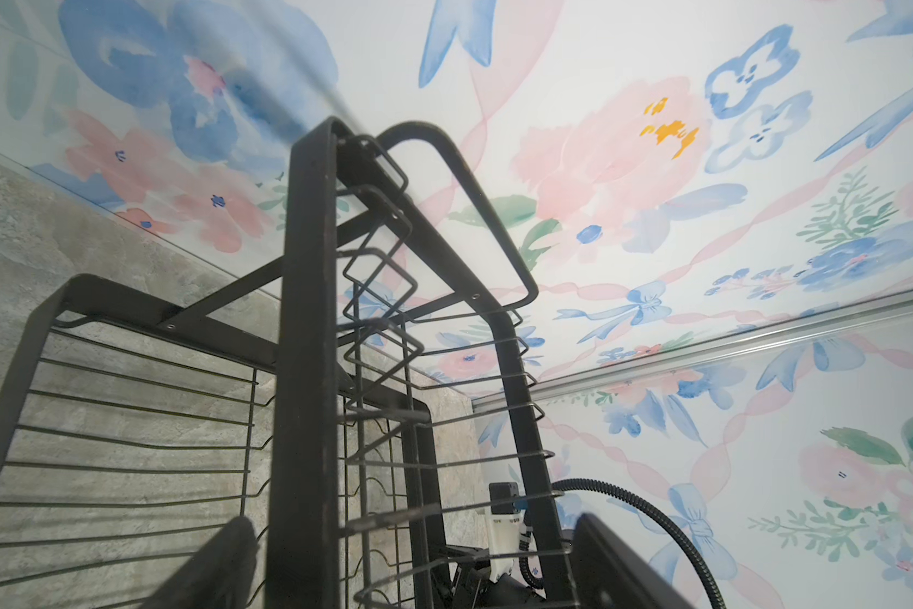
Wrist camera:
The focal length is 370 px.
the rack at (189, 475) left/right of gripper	left
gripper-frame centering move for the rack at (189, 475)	left 0.174 m and down 0.139 m
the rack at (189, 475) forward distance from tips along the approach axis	0.148 m
